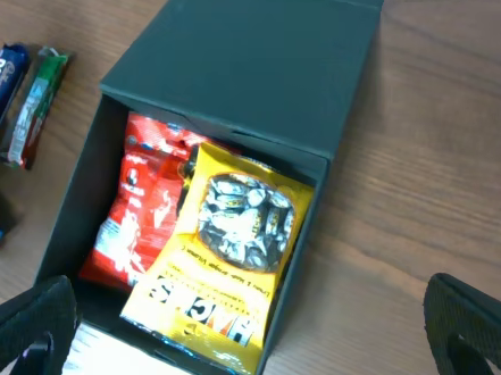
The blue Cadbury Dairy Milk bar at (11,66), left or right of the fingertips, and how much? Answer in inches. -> 10.2 inches to the left
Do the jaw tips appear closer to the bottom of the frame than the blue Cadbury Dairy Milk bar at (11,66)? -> yes
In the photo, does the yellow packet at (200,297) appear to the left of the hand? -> yes
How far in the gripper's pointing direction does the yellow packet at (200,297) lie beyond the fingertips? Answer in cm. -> 14.8 centimetres
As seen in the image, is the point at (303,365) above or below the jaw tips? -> below
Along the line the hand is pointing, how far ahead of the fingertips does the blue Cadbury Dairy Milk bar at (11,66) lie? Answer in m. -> 0.340 metres
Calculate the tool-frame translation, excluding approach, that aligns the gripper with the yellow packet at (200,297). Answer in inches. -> 1.4 inches to the left, then 5.5 inches down
